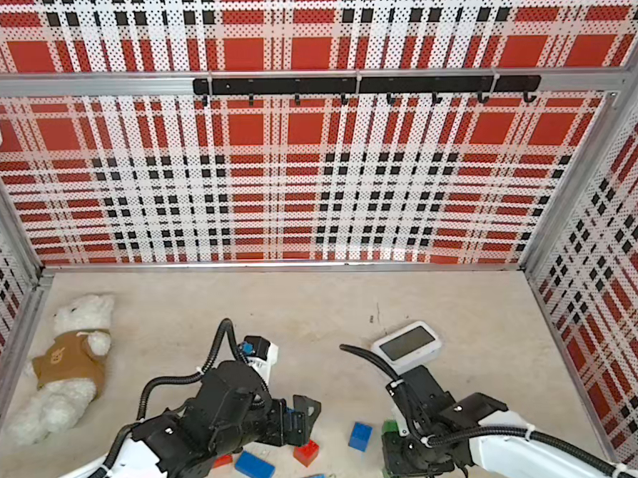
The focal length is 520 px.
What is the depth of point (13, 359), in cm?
110.3
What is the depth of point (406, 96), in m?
0.96
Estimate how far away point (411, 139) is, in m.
1.03
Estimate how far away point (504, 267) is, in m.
1.26
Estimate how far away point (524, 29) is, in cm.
86.5
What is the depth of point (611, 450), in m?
0.99
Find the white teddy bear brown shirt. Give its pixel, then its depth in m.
(68, 377), 0.948 m
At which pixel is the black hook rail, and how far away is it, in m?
(482, 87), 0.913 m
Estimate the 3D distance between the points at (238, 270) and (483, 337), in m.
0.58
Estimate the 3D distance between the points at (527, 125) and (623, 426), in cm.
59.3
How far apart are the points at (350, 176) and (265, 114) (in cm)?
23.5
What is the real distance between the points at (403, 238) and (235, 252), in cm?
40.7
